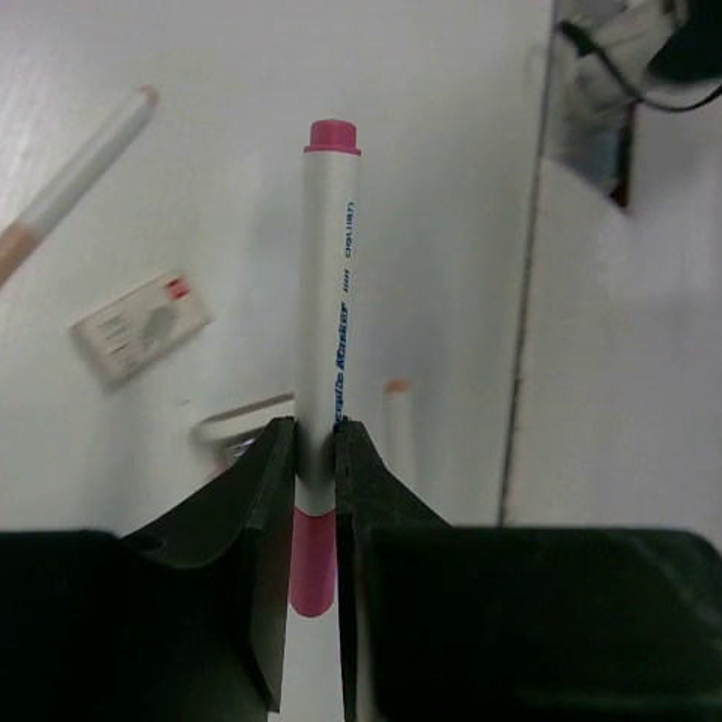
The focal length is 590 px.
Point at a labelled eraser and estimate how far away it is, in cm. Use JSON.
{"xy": [131, 331], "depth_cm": 25.9}
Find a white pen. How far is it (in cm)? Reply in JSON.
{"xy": [54, 202], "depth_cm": 25.5}
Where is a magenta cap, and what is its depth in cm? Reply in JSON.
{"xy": [336, 136], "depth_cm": 12.7}
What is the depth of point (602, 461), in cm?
47.6
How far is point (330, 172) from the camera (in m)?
0.127
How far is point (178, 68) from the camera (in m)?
0.296
